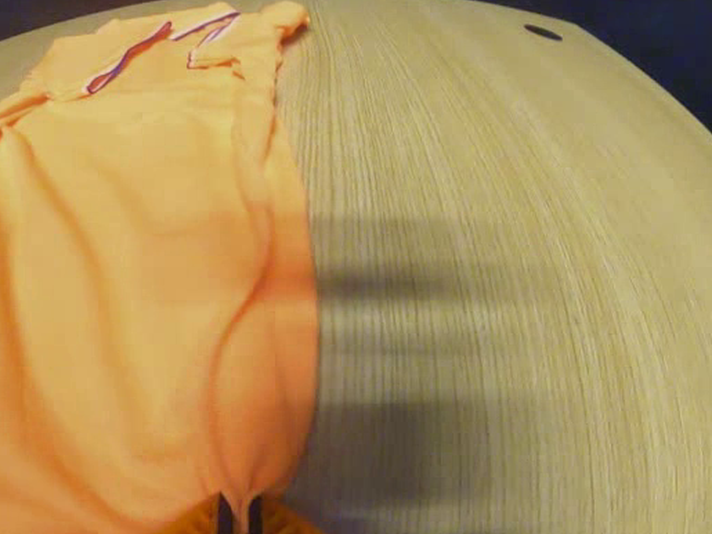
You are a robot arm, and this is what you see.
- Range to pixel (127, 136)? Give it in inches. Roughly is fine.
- It's 9 inches away.
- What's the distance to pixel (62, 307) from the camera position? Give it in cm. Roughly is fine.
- Roughly 16 centimeters.
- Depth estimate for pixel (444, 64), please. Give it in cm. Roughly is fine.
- Close to 35 centimeters.
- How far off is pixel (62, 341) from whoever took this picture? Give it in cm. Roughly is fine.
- I'd estimate 15 centimeters.
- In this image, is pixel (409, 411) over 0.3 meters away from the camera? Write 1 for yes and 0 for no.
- 0
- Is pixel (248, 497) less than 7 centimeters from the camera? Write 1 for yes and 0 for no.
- 0
